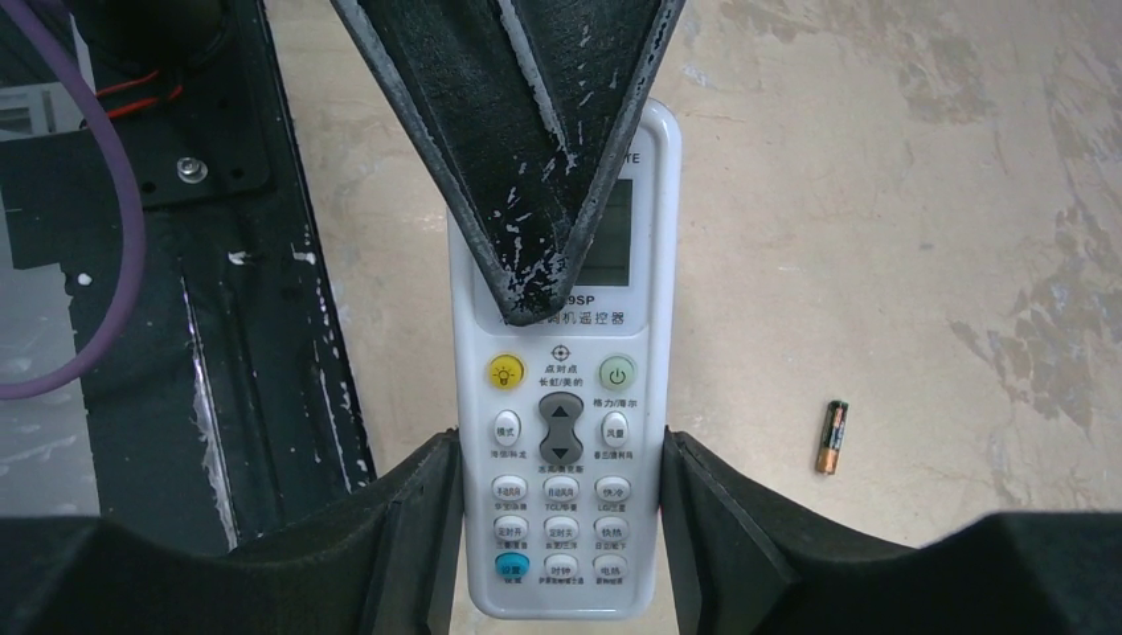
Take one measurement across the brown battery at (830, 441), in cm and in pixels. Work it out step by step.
Physical size ≈ 4.2 cm
Edge pixels: (825, 472), (839, 401)
Size in the image = √((839 − 825)² + (472 − 401)²) = 72 px
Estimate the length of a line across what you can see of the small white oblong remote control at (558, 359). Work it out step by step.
Physical size ≈ 4.7 cm
Edge pixels: (457, 359), (667, 359)
Size in the image = 667 − 457 = 210 px
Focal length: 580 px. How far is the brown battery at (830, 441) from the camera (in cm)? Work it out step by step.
Distance = focal length × physical size / size in the image = 580 × 4.2 / 72 = 33.8 cm
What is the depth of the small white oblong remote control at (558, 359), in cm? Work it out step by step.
Distance = focal length × physical size / size in the image = 580 × 4.7 / 210 = 13.0 cm
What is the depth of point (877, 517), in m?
0.330
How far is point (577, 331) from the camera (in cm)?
12.7
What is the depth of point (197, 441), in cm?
26.3
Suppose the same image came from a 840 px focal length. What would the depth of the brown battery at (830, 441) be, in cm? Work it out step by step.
Distance = focal length × physical size / size in the image = 840 × 4.2 / 72 = 49.0 cm
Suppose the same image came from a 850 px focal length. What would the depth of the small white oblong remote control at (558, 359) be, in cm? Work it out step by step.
Distance = focal length × physical size / size in the image = 850 × 4.7 / 210 = 19.0 cm
